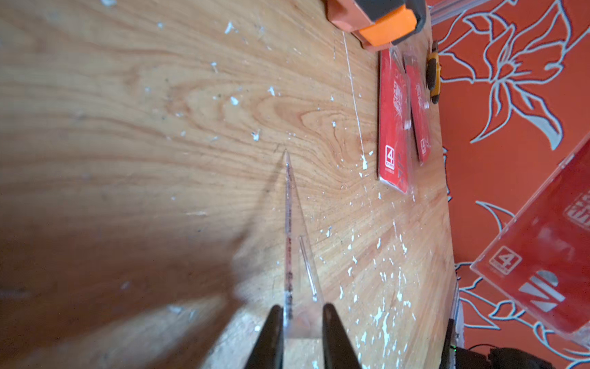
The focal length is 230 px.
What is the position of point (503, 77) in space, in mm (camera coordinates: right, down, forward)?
(552, -264, 589)

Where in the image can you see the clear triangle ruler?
(298,267)

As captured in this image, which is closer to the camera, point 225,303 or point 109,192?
point 109,192

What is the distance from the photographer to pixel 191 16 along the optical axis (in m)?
0.092

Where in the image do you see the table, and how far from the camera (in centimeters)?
[129,110], 7.4 centimeters

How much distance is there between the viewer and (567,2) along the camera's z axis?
1.670ft

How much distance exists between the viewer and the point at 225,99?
0.334 ft

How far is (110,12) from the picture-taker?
0.072m

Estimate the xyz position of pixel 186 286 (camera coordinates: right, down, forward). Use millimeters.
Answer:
(-39, 34, 84)

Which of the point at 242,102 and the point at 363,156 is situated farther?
the point at 363,156

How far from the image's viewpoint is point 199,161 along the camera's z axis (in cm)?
9.1

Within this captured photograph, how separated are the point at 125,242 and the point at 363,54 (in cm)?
24.3

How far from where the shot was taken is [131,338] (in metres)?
0.071

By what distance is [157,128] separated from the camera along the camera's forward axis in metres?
0.080

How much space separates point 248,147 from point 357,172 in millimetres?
119

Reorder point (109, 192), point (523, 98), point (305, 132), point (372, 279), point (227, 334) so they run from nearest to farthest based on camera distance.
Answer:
point (109, 192) < point (227, 334) < point (305, 132) < point (372, 279) < point (523, 98)

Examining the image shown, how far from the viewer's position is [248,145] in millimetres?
110

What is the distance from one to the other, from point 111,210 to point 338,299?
0.468 ft

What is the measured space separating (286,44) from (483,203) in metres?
0.754
